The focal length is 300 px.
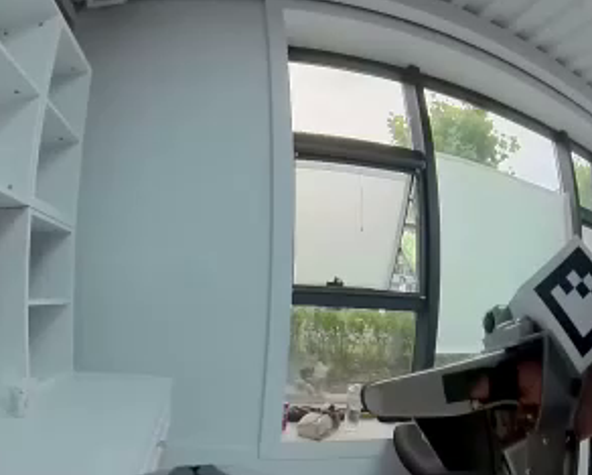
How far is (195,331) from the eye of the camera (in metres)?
1.21

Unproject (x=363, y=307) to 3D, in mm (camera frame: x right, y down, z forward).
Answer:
(393, 381, 1773)

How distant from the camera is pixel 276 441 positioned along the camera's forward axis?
1230mm

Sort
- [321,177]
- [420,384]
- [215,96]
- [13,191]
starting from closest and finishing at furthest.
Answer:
[420,384] → [13,191] → [215,96] → [321,177]

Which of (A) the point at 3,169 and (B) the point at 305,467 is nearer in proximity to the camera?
(A) the point at 3,169

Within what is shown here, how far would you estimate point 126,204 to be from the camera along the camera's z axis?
121.3 centimetres

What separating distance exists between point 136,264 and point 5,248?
24.67 inches

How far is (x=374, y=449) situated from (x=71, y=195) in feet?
5.92

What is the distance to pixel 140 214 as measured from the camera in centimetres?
122.5

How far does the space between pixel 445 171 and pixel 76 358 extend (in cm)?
240.9

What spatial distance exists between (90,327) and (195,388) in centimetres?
54.6

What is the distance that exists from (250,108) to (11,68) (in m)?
1.07

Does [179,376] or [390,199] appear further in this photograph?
[390,199]

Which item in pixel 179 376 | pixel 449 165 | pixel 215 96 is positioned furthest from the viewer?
pixel 449 165

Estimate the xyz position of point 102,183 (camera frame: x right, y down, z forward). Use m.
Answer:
(-0.821, -0.281, 1.194)

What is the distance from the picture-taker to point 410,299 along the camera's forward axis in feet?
6.21

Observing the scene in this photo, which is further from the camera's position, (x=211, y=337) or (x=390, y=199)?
(x=390, y=199)

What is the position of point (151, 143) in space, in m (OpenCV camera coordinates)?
(-0.620, -0.457, 1.302)

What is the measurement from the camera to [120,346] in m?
1.08

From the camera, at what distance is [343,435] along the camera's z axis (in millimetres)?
1399

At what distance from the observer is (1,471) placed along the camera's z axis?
0.708 feet

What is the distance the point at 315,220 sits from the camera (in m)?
1.81

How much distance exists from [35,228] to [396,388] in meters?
1.04
